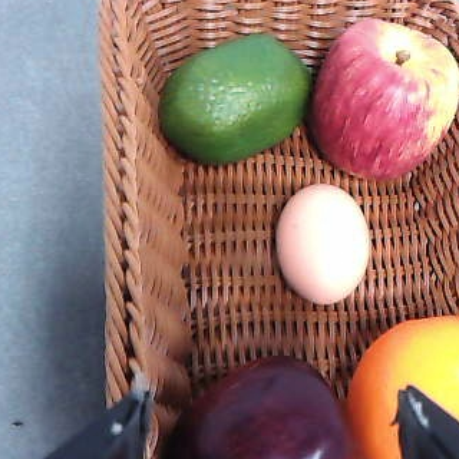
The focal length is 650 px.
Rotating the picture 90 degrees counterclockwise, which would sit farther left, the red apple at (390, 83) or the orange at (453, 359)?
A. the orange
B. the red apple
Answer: B. the red apple
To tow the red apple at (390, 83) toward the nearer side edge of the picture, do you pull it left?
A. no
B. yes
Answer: A. no
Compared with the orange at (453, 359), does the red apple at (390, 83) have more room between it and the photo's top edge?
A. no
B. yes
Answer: A. no
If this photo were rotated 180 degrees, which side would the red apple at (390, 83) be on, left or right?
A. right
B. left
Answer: B. left
